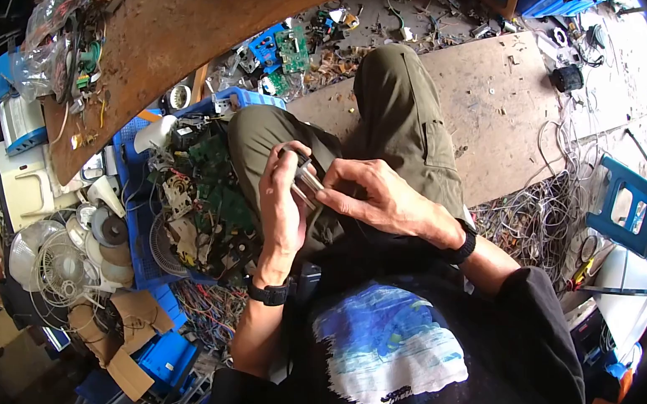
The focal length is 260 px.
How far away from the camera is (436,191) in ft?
1.261

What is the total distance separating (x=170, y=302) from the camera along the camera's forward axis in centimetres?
141.1

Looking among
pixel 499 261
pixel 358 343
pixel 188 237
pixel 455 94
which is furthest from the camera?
pixel 455 94

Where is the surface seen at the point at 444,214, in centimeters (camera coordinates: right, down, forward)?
(15.1, 1.8, 29.5)

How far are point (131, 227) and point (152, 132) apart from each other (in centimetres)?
53.8

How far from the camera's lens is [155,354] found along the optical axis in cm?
139.3

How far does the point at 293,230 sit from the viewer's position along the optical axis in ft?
0.973

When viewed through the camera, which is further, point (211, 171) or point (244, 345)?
point (211, 171)

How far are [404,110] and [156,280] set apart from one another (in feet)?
4.464

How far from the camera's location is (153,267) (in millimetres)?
1022

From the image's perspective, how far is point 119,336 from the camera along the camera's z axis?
1.207 m

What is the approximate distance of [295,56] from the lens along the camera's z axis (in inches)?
34.63

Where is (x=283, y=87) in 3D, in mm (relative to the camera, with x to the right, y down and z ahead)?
(-151, -455, 943)

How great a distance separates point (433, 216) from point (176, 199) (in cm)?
61.3

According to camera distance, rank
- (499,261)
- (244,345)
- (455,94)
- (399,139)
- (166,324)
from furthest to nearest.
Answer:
(166,324) → (455,94) → (399,139) → (244,345) → (499,261)

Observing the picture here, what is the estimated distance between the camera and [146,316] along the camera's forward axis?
3.706 feet

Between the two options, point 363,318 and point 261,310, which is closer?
point 363,318

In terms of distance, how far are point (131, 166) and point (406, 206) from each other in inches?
45.83

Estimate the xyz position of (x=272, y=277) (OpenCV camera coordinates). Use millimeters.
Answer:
(-64, 99, 320)

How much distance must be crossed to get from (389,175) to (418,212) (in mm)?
55

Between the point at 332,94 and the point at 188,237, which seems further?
the point at 332,94

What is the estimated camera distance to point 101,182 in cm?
78.3

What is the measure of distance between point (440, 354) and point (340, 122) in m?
0.854
